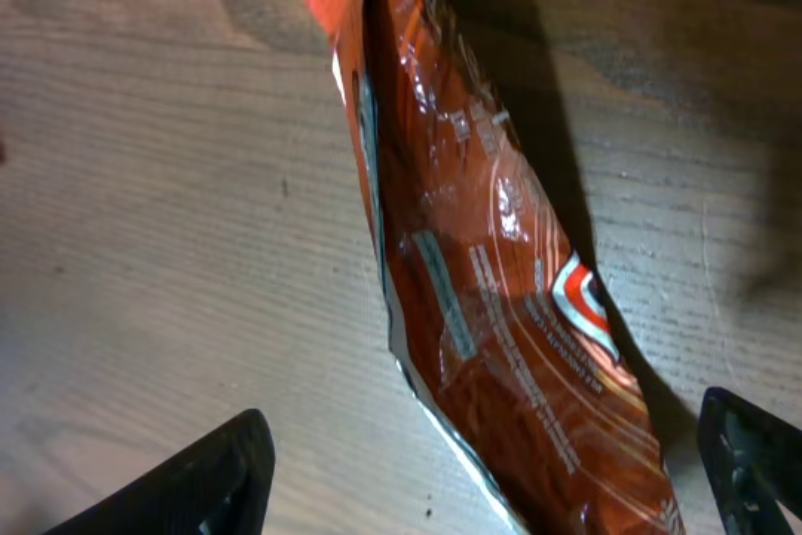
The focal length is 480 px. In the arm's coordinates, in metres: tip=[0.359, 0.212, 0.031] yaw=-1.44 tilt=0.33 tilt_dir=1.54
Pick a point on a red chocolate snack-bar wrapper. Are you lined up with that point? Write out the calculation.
Red chocolate snack-bar wrapper: pixel (523, 381)
Spot straight below the gripper: (492, 396)
Gap right in the image ≈ 0.005 m
Gap up in the image ≈ 0.001 m
Image right, in the arm's axes = (cos(yaw), sin(yaw)) = (cos(-1.44), sin(-1.44)) = (0.130, -0.991)
Image up, in the arm's axes = (-sin(yaw), cos(yaw)) = (0.991, 0.130)
Move = gap right × image right + gap up × image up = 0.005 × (0.130, -0.991) + 0.001 × (0.991, 0.130) = (0.002, -0.005) m
Target = tip + move = (0.359, 0.212) + (0.002, -0.005) = (0.361, 0.207) m
Length of the move = √(0.002² + (-0.005)²) = 0.005 m
Lined up (within 0.02 m)? 0.005 < 0.02, so yes
